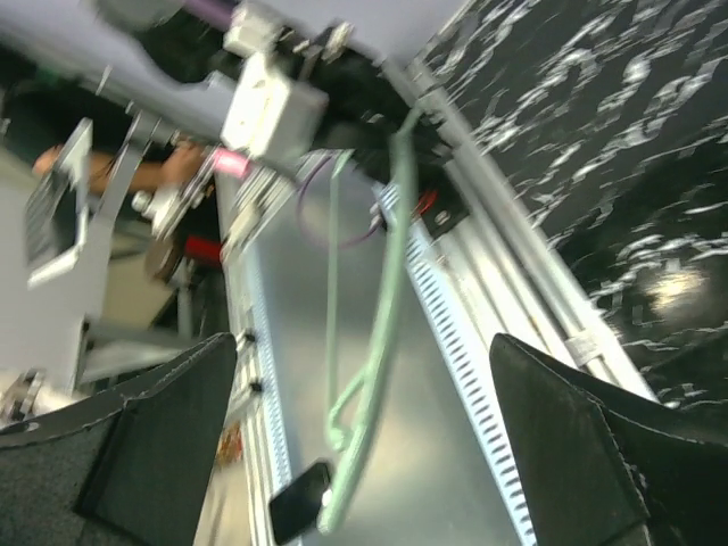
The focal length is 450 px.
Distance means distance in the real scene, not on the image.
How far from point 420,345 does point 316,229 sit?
34.7 centimetres

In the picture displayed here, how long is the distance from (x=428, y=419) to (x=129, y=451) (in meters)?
0.49

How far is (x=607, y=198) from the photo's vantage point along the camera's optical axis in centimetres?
45.4

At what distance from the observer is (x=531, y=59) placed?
1.885ft

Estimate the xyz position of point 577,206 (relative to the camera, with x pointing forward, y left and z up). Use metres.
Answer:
(0.476, -0.224, 0.077)

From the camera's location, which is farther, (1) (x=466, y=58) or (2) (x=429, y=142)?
(1) (x=466, y=58)

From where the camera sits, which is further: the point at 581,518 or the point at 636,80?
the point at 636,80

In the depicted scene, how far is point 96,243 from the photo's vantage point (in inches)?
97.64

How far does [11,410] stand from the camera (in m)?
0.82

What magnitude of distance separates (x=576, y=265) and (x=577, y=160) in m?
0.12

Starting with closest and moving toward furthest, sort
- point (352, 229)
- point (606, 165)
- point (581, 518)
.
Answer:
point (581, 518) → point (606, 165) → point (352, 229)

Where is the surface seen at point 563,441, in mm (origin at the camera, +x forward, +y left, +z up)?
(95, -42, -35)

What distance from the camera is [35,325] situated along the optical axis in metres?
2.04

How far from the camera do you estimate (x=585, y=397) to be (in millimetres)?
87

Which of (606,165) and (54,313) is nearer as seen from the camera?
(606,165)

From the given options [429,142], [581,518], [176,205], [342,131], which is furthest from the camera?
[176,205]

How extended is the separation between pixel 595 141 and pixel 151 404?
51.7cm

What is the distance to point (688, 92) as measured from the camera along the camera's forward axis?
425 millimetres

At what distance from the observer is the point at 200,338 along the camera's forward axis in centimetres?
272.3

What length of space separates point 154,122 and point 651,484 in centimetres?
87.9

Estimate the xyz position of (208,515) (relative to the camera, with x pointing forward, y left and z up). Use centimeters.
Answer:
(98.1, 35.5, -52.9)

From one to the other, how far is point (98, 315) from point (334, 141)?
2.44 meters

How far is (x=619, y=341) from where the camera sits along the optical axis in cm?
41.0
